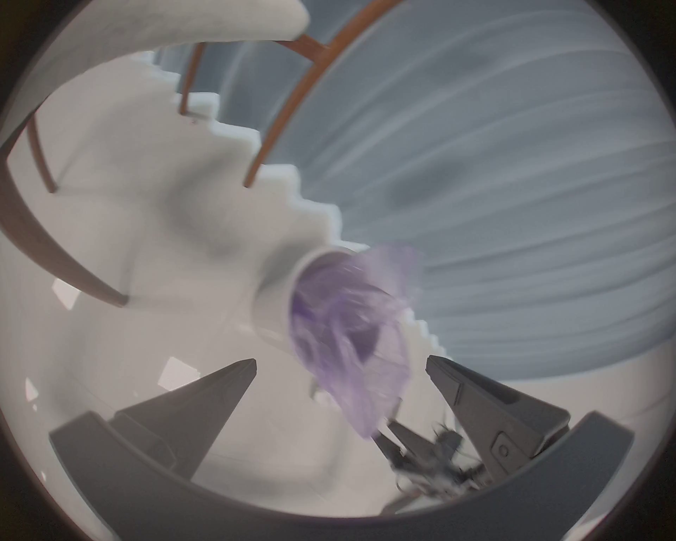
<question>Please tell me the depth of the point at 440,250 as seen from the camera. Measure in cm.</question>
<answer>Approximately 52.3cm.</answer>
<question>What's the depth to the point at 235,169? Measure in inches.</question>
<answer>Approximately 17.2in.</answer>
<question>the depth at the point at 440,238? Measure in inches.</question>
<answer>Approximately 20.3in.</answer>
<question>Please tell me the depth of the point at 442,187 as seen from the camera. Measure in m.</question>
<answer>Approximately 0.372m.</answer>
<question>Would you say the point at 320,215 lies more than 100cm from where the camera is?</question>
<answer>No.</answer>
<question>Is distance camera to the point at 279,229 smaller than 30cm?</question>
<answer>No.</answer>
